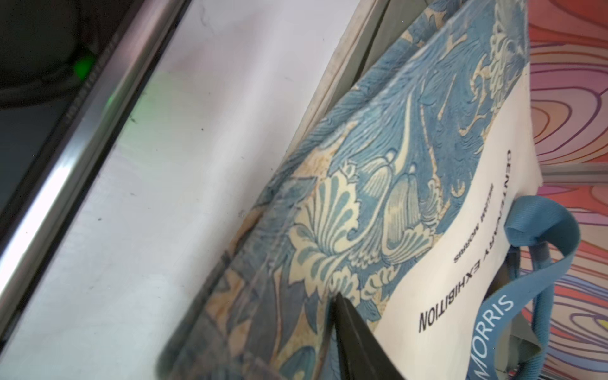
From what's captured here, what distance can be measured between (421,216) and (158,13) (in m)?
0.185

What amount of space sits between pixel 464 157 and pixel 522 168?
156mm

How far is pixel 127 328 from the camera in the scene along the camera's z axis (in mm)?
110

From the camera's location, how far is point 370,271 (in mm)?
123

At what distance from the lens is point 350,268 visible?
0.114 metres

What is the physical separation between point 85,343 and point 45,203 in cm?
6.5

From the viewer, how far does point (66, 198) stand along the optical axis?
0.318 ft

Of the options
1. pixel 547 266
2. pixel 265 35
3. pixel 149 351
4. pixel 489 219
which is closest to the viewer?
pixel 149 351

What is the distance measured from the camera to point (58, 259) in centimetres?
9.6

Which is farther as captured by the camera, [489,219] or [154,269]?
[489,219]

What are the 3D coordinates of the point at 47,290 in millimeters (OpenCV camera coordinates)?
(-110, 42, 95)

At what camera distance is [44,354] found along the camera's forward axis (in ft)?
0.311

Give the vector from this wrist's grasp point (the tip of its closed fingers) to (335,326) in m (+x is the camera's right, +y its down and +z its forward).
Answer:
(0.019, 0.009, 0.004)

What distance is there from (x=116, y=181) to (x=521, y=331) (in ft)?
1.305

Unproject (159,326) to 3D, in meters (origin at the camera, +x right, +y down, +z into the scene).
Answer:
(-0.075, 0.071, 0.118)

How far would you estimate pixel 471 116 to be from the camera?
0.489 feet

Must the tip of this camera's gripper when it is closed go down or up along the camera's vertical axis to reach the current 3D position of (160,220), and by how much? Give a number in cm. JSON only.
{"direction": "up", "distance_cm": 3.5}

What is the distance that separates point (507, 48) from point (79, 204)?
0.960 ft

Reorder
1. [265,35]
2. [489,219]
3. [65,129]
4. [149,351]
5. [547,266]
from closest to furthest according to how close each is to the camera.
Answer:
[65,129]
[149,351]
[265,35]
[489,219]
[547,266]

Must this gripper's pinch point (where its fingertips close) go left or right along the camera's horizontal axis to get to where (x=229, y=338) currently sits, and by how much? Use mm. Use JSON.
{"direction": "left", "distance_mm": 23}

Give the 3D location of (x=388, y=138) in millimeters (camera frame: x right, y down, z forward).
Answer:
(48, -24, 108)

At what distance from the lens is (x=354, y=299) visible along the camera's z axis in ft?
0.387

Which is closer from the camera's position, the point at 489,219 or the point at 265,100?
the point at 265,100

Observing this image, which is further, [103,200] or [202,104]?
[202,104]

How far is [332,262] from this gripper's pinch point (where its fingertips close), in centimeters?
2.8

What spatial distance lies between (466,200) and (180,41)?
218mm

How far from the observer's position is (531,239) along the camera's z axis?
9.43 inches
